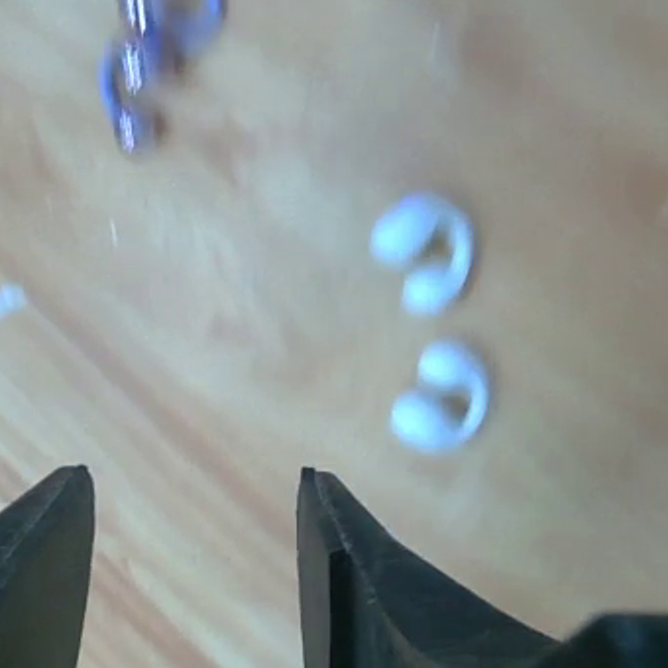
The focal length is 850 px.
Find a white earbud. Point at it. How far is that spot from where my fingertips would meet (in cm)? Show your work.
Where the fingertips would meet: at (183, 490), depth ≈ 14.9 cm
White earbud: at (425, 217), depth ≈ 21.5 cm
Ahead = object depth - fingertip depth = 21.5 - 14.9 = 6.6 cm
Right of the fingertips ≈ 5.9 cm
Down from the fingertips ≈ -6.2 cm
Total distance = √(ahead² + right² + down²) = √(6.6² + 5.9² + (-6.2)²) = 10.8 cm
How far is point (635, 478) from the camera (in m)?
0.21
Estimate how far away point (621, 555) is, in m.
0.22
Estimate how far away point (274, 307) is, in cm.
24.4
